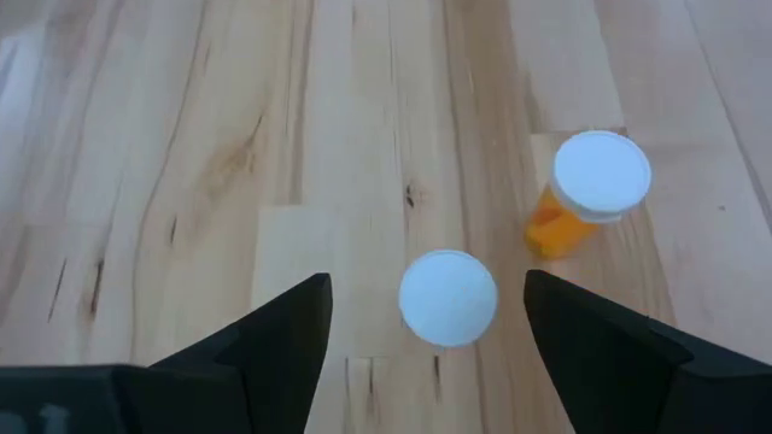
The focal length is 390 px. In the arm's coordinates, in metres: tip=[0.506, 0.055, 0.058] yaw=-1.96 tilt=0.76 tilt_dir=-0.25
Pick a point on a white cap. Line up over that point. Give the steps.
White cap: pixel (449, 295)
Going straight down, the gripper lands at: (425, 289)
Error right in the picture ≈ 0.007 m
Error up in the picture ≈ -0.003 m
Picture right, in the arm's axes = (cos(yaw), sin(yaw)) = (cos(-1.96), sin(-1.96)) = (-0.379, -0.925)
Picture up, in the arm's axes = (-sin(yaw), cos(yaw)) = (0.925, -0.379)
Move = error right × picture right + error up × picture up = 0.007 × (-0.379, -0.925) + (-0.003) × (0.925, -0.379) = (-0.005, -0.005) m
Target = tip + move = (0.506, 0.055) + (-0.005, -0.005) = (0.501, 0.050) m
Length of the move = √((-0.005)² + (-0.005)²) = 0.007 m
Lined up before moving (within 0.02 m)? 0.007 < 0.02, so yes
